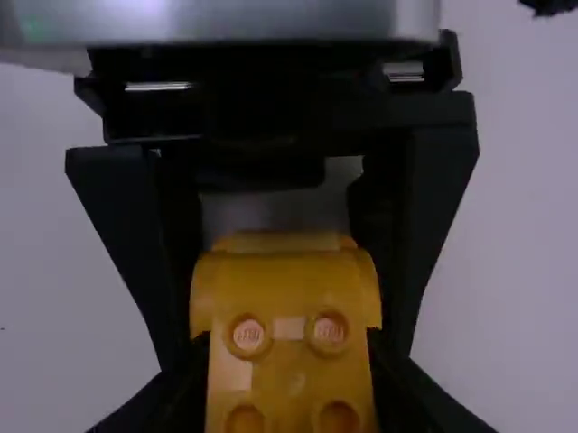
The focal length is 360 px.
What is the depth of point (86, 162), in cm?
8.2
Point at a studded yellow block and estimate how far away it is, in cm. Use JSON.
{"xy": [287, 302], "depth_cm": 7.7}
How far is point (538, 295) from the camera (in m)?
0.13
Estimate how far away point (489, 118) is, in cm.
17.4
